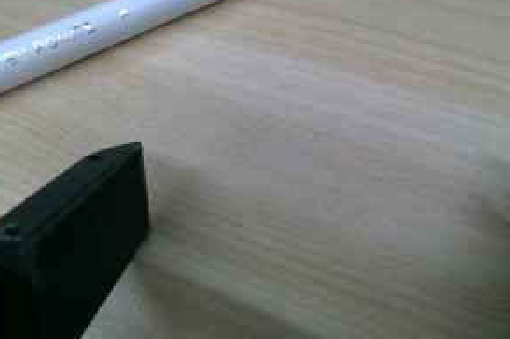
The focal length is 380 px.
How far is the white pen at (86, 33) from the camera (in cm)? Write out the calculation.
Physical size: about 1.2 cm
Endpoints: (77, 12), (93, 51)
Apparent size = sqrt((93 - 77)^2 + (51 - 12)^2) = 42 px
Distance = focal length * physical size / apparent size = 380 * 1.2 / 42 = 10.9 cm
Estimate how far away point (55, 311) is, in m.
0.053
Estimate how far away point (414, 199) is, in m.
0.100
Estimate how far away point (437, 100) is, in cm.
11.4
